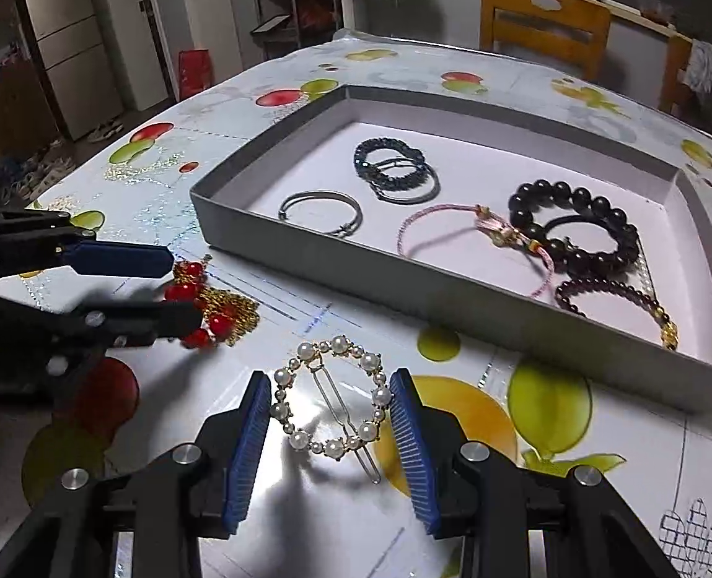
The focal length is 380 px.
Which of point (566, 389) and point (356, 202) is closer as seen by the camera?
point (566, 389)

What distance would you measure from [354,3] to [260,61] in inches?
54.19

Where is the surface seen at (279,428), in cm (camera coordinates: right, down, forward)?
(-2.9, 5.4, 13.9)

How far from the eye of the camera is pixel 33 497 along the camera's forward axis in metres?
0.106

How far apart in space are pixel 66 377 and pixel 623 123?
0.544 meters

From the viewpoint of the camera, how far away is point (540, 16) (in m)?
0.834

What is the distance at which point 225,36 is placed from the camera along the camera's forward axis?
6.449 feet

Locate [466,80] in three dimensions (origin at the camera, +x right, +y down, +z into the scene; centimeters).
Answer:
(14.3, -25.9, 41.3)

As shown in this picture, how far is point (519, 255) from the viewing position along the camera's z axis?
0.196 m

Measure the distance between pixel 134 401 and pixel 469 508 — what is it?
14.6 centimetres

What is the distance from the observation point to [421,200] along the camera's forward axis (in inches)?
9.01

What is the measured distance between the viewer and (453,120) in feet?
0.921

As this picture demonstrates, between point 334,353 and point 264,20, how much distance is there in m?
2.827

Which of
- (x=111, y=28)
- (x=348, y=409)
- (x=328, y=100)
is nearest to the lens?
(x=348, y=409)

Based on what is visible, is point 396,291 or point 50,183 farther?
point 50,183

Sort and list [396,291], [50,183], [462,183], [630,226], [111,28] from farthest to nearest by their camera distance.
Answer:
1. [111,28]
2. [50,183]
3. [462,183]
4. [630,226]
5. [396,291]

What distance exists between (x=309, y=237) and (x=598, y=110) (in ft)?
1.445

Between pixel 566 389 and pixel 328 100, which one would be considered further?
pixel 328 100

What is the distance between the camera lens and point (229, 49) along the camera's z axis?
80.77 inches

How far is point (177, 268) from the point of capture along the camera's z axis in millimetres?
195

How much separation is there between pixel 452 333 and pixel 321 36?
8.767ft

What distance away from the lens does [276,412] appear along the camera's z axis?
0.398 feet

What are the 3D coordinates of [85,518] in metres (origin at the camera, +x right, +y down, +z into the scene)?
(-0.052, 0.046, 0.050)
